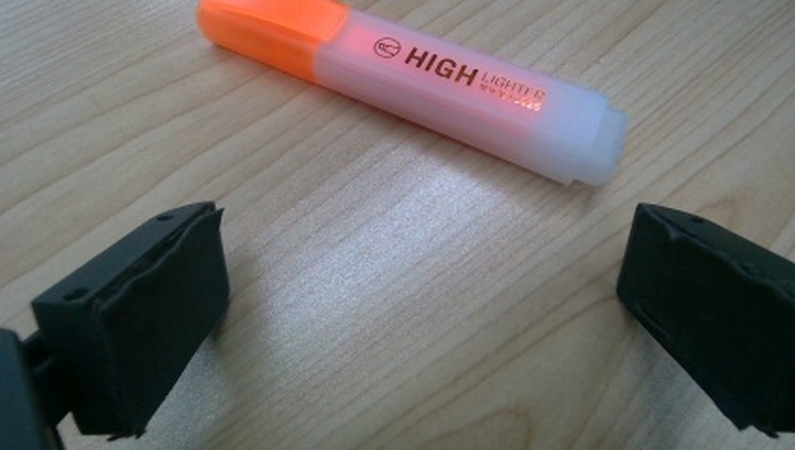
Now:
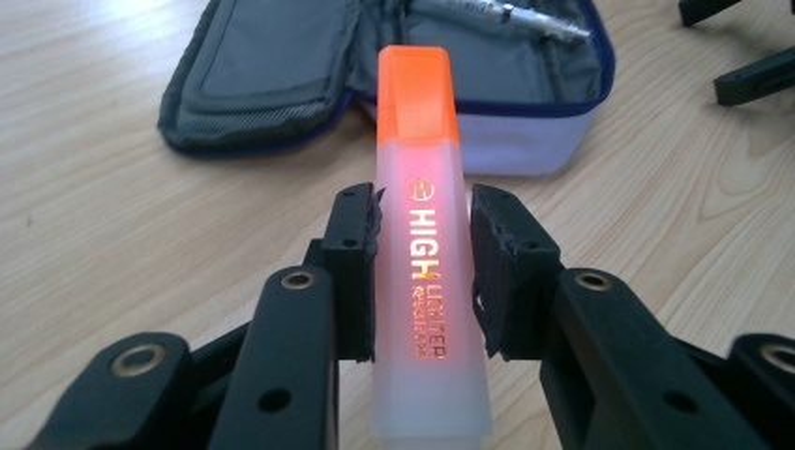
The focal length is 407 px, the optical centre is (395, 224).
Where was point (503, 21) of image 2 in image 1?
out of view
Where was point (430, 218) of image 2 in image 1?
moved
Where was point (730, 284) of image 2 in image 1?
out of view
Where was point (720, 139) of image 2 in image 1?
out of view
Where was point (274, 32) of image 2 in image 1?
out of view
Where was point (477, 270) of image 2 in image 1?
moved
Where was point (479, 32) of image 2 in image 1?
out of view
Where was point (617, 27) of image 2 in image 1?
out of view
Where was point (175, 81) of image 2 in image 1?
out of view
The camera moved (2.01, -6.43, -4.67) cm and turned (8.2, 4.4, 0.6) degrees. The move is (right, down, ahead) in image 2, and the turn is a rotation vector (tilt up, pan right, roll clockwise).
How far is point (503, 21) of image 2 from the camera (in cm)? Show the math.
Match in image 1: out of view, so can't triangulate
Depth by eye ~ 26.3 cm
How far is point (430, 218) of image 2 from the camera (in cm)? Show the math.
Match in image 1: it moved, so can't triangulate
Depth by eye ~ 10.3 cm
